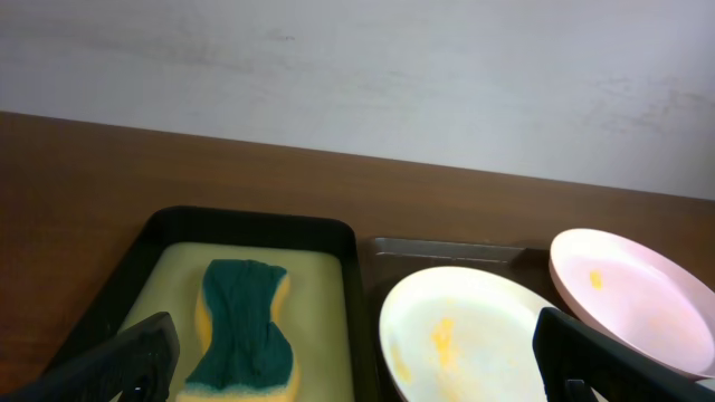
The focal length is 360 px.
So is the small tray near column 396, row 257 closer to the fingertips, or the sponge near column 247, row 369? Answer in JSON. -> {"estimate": "sponge"}
